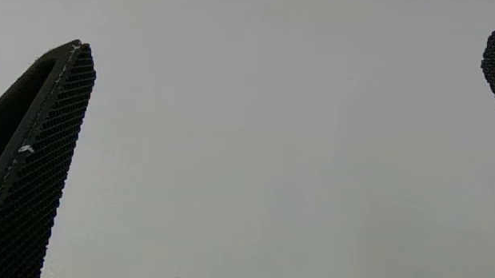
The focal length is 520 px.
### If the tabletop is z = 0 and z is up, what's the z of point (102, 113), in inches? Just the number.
0.0

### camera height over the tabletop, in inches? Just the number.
8.6

